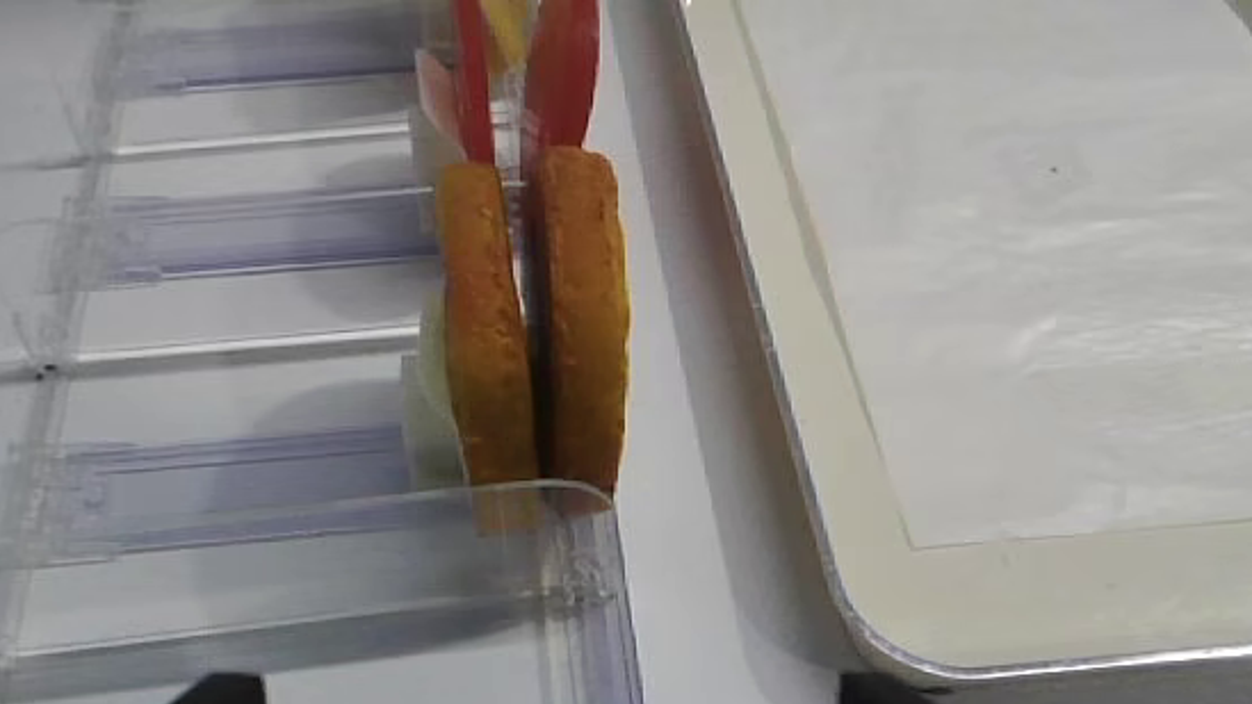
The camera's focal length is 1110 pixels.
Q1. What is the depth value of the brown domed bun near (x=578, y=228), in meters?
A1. 0.262 m

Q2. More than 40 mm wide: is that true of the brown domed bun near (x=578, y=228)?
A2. no

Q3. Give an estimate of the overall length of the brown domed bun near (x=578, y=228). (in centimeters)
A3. 8.2 cm

